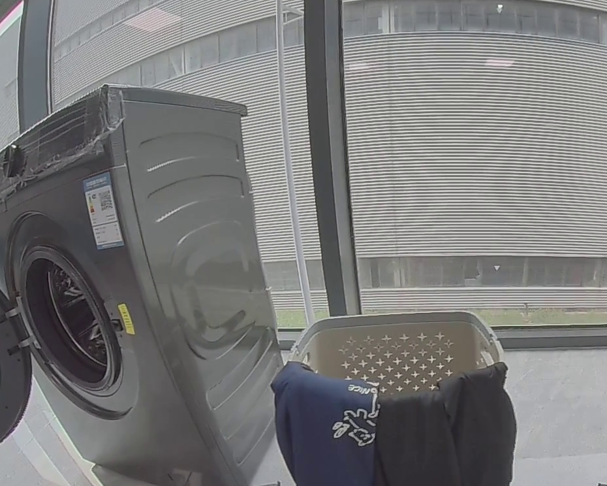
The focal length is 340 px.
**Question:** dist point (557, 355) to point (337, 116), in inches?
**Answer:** About 44.1 inches, straight-line.

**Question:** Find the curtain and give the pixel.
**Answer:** I can't see the curtain here.

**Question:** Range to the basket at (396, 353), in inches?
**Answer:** Depth: 28.2 inches.

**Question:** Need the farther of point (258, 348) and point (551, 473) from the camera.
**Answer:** I'd go with point (258, 348).

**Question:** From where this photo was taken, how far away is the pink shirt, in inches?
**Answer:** This photo doesn't show any pink shirt.

